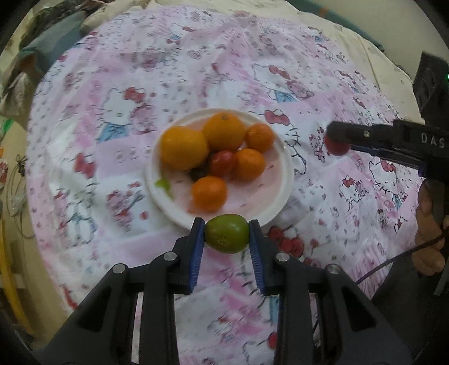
(1) How wide is the red tomato at pixel x=222, y=162 where the fingers would close on it?
Solution: Around 1.3 inches, I'd say.
(2) I'd like the distance from the camera to the cloth at pixel x=165, y=63.
Solution: Close to 12.0 inches.
(3) Estimate how far from the lens the red tomato at pixel x=222, y=162 is.
Solution: About 8.4 inches from the camera.
